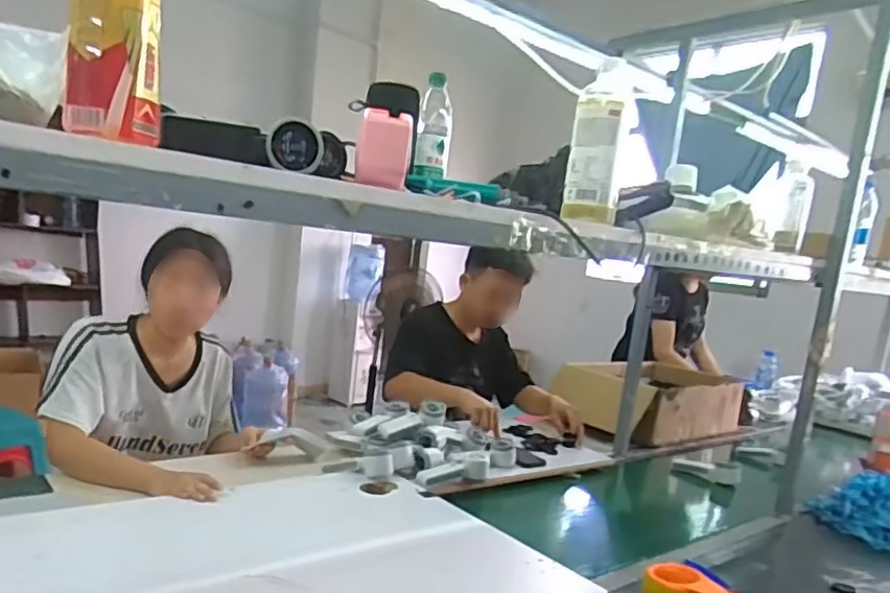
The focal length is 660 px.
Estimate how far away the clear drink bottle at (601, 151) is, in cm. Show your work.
Edges: (615, 58), (590, 221)
Physical size ≈ 24.2 cm
Size in pixels = sqrt((615 - 590)^2 + (221 - 58)^2) = 165 px
Distance = focal length * physical size / size in pixels = 660 * 24.2 / 165 = 96.8 cm
